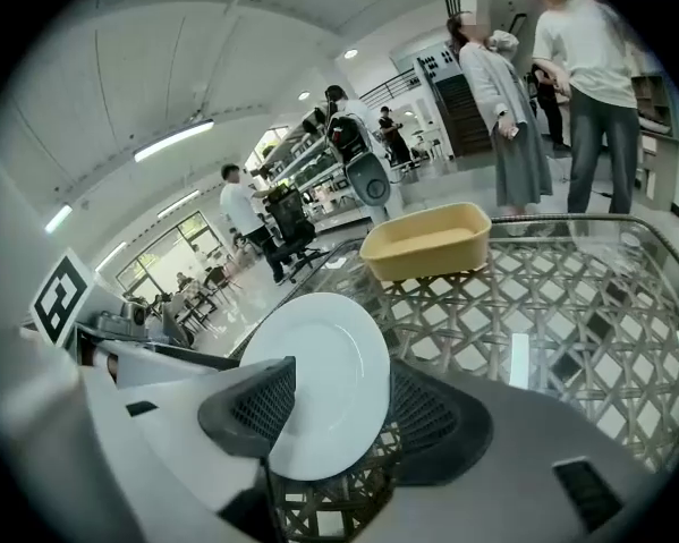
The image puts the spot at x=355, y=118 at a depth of 43 inches.
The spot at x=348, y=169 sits 49 inches from the camera.
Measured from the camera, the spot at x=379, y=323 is 8 inches away.
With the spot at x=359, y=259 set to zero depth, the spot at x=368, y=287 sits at -3 inches.
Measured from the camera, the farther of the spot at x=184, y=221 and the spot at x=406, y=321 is the spot at x=184, y=221.
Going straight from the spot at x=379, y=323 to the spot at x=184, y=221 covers 226 inches.
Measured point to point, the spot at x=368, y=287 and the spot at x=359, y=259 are 4 inches apart.
